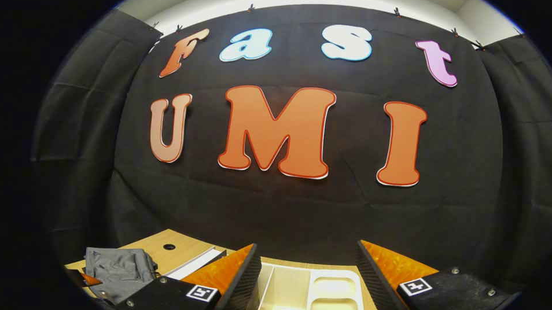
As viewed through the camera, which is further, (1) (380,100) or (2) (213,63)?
(2) (213,63)

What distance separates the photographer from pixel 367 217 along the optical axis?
1.683ft

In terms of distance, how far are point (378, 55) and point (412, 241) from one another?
2.575 feet

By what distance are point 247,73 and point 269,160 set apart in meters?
0.36

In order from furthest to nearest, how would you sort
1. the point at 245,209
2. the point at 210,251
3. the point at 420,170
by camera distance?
the point at 245,209, the point at 420,170, the point at 210,251

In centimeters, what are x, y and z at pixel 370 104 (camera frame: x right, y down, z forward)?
(28.7, -18.5, 50.3)

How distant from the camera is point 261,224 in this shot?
2.004 ft

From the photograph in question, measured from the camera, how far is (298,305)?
0.31 m

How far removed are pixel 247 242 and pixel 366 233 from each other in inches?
17.42

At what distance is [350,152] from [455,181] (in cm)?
43.8

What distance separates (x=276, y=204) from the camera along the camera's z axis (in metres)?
0.59

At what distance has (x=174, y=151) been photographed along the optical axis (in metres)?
0.68

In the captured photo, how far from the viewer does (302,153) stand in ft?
1.80

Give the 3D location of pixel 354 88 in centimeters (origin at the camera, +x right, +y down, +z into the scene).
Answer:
(24.1, -24.4, 51.5)

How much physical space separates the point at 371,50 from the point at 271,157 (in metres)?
0.57

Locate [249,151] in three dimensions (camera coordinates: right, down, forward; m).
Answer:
(-0.087, -0.012, 0.593)

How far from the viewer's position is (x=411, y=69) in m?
0.47

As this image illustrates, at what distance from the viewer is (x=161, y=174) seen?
709mm

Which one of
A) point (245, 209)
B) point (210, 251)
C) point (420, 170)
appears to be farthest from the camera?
point (245, 209)

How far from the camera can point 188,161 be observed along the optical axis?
666 millimetres

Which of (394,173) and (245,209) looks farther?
(245,209)

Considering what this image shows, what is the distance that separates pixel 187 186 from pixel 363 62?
0.84 metres

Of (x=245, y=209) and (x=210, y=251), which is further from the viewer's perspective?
(x=245, y=209)
